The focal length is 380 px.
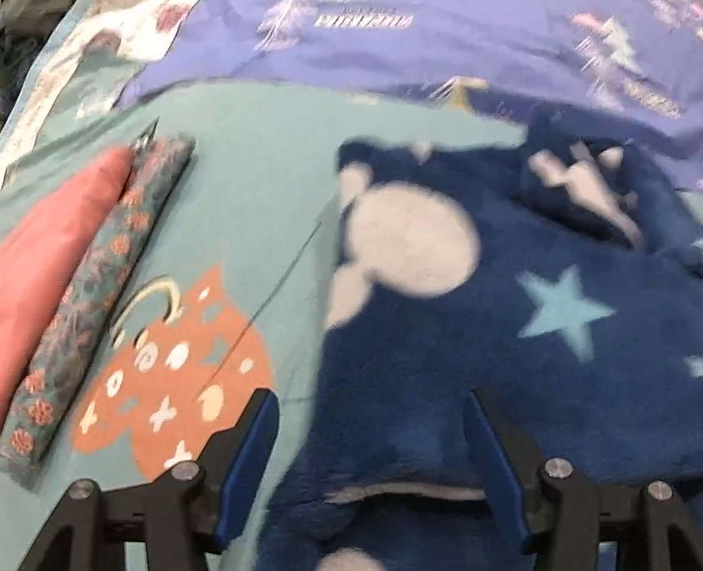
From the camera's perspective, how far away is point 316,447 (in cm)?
11.6

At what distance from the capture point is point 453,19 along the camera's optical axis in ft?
1.644

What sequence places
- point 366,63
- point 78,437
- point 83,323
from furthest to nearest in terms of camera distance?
point 366,63 → point 83,323 → point 78,437

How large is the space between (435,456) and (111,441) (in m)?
0.164

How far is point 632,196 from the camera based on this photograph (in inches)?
9.32

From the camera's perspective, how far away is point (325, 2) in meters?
0.533

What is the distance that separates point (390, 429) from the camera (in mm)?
120

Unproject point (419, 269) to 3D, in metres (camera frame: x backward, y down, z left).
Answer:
(-0.154, -0.007, -0.028)

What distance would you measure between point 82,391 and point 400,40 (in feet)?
1.910

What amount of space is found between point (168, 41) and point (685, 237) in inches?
31.72

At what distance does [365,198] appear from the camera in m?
0.169

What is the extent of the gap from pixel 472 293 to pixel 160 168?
256mm

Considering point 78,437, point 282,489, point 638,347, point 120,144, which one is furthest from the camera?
point 120,144

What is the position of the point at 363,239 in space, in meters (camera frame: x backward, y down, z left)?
(-0.159, -0.020, -0.005)

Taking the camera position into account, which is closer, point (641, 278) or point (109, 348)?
point (641, 278)

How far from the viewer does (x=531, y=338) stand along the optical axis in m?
0.141

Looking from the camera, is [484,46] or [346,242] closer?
[346,242]

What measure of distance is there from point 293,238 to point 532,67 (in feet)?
1.698

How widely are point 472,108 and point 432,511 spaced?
1.492ft

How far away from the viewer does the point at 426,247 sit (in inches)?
6.27

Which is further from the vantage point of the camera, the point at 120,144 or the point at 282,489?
the point at 120,144

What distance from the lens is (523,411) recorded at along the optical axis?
123mm

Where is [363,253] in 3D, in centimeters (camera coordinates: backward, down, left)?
(-15.6, -1.3, -0.5)
